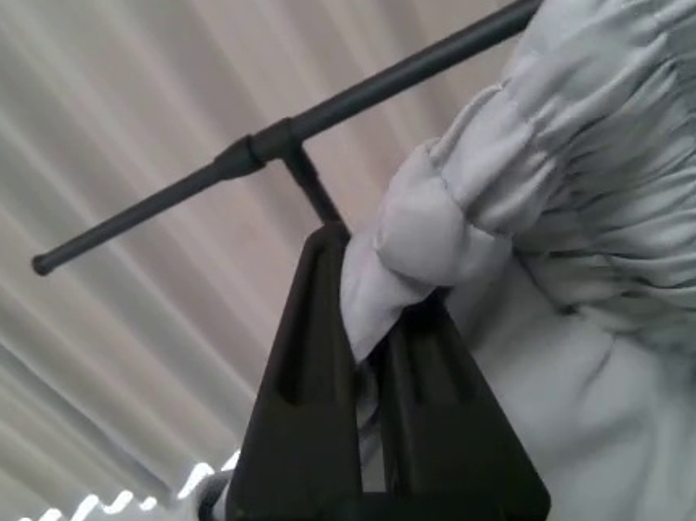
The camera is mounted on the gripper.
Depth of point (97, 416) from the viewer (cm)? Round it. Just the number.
160
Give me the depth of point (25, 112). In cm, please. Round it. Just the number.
112
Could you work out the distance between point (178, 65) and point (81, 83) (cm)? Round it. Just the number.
23
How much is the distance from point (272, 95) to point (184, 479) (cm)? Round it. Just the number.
135
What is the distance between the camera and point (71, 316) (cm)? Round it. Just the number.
141
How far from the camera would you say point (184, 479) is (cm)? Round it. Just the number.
177
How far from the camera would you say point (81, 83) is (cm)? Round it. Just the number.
109
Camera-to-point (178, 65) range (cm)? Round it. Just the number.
108
